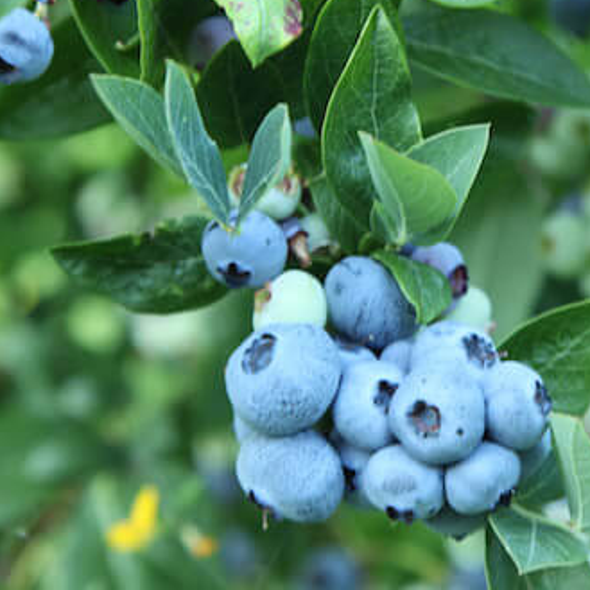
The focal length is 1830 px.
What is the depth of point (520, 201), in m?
0.36
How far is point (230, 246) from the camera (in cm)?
26.1
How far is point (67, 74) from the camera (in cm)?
29.6
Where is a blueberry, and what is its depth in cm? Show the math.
Location: (284, 379)
Endpoints: (235, 415), (332, 341)
Size in the image = sqrt((332 - 235)^2 + (415 - 341)^2) = 122 px
True size ≈ 1.7 cm
Distance from the camera = focal length * true size / size in the image = 1830 * 1.7 / 122 = 25.5 cm
